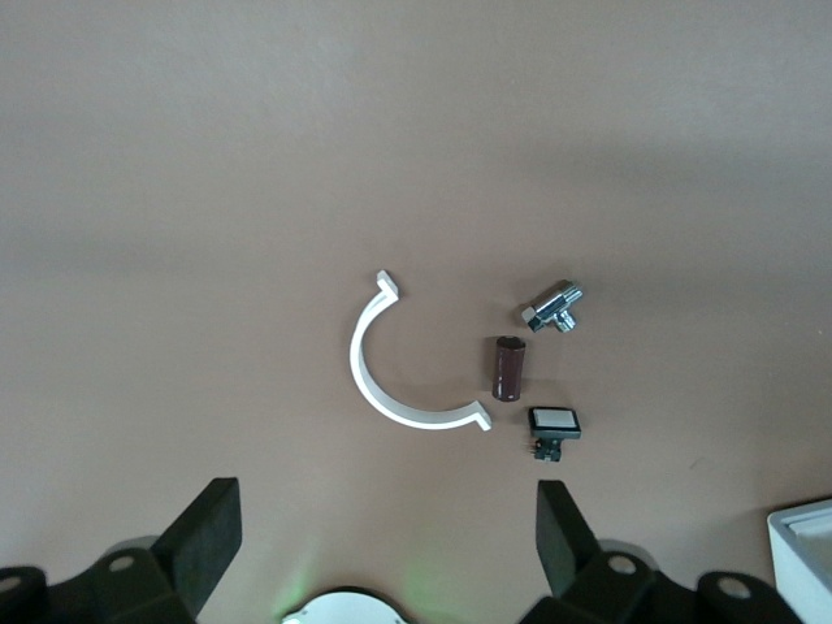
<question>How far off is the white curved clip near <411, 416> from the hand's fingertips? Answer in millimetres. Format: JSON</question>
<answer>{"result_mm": 376}</answer>
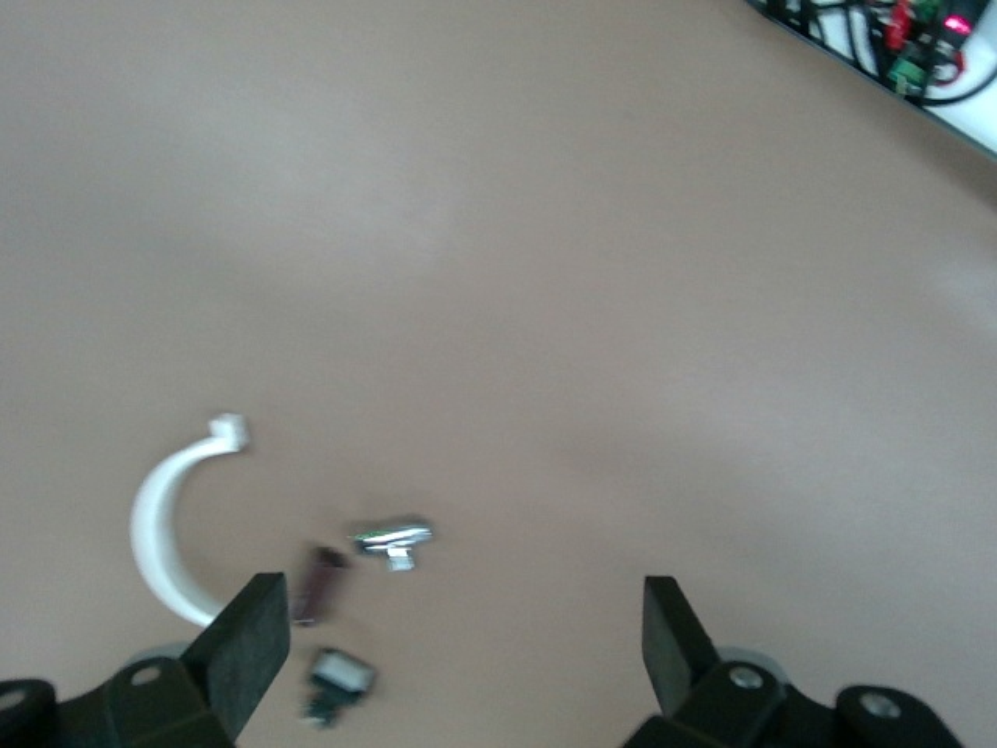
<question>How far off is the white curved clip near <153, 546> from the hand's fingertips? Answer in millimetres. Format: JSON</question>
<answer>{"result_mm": 448}</answer>
